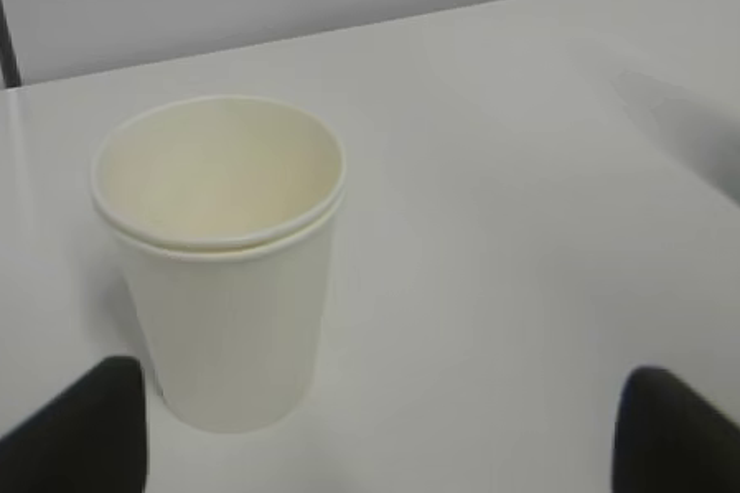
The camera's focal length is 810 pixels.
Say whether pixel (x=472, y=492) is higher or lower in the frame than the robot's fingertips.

lower

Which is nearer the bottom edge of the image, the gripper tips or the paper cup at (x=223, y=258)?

the gripper tips

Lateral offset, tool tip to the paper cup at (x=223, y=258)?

left: 1.5 inches

